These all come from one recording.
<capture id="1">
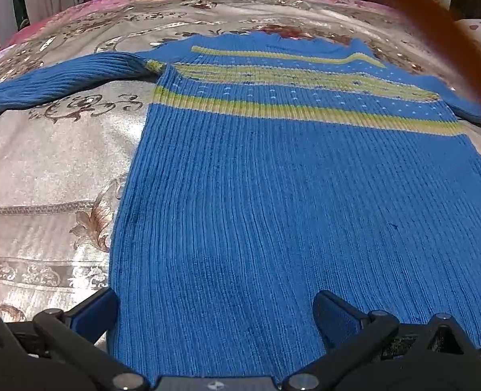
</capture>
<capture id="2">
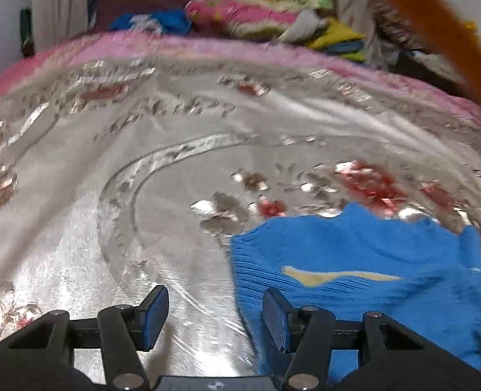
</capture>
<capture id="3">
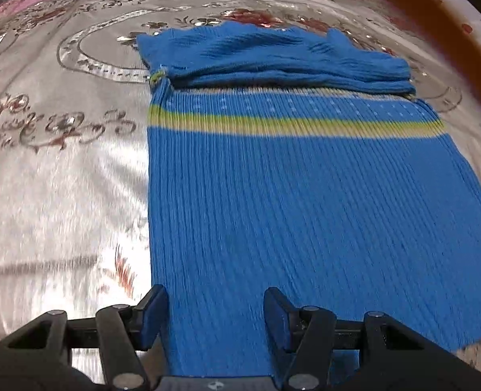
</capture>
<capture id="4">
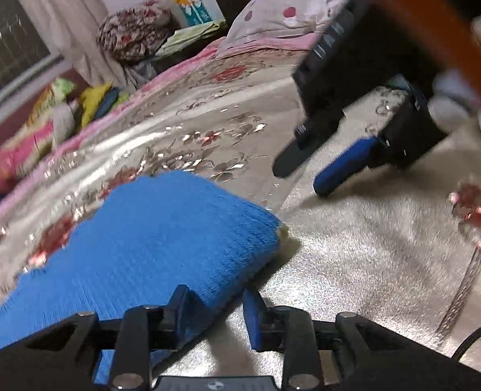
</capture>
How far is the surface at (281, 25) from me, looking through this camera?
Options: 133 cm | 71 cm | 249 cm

71 cm

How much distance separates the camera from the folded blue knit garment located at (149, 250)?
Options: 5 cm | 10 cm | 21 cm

21 cm

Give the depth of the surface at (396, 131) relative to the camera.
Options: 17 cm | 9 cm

17 cm

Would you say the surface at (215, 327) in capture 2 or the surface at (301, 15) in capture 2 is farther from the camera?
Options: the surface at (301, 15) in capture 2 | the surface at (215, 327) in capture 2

the surface at (301, 15) in capture 2

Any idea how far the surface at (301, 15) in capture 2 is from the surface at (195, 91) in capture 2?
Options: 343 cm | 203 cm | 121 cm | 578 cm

121 cm

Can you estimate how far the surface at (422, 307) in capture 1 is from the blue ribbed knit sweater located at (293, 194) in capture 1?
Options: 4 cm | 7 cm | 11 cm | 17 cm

11 cm

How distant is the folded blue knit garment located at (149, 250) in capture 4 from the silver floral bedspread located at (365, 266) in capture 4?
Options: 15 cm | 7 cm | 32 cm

15 cm

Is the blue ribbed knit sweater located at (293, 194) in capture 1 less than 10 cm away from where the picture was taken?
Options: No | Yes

No

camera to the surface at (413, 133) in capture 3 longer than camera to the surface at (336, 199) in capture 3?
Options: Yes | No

Yes

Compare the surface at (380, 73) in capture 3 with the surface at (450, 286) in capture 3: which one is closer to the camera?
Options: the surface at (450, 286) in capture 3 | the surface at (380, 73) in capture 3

the surface at (450, 286) in capture 3

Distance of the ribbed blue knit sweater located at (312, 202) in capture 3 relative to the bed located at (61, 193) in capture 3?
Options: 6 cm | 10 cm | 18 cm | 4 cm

18 cm

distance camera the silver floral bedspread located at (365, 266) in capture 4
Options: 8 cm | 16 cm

16 cm

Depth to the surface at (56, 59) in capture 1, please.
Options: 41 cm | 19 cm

41 cm

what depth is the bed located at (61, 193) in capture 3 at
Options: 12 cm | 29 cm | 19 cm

19 cm

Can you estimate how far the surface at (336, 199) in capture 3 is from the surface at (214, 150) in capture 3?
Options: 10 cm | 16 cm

10 cm

